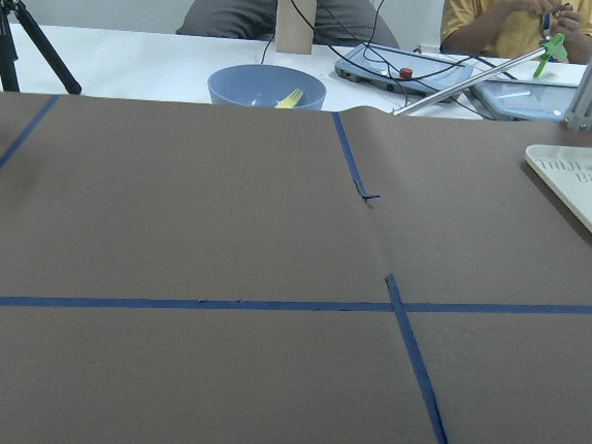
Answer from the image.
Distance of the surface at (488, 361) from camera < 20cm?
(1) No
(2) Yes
(1) No
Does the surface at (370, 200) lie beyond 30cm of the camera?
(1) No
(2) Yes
(2) Yes
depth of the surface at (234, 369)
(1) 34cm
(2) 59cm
(1) 34cm
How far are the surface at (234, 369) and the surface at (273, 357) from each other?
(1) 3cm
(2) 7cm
(1) 3cm
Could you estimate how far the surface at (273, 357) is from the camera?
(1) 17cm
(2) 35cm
(2) 35cm
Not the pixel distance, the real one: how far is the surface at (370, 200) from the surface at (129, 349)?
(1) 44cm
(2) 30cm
(2) 30cm
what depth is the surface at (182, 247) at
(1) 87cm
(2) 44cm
(2) 44cm
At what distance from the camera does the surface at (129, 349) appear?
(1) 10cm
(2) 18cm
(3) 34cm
(3) 34cm
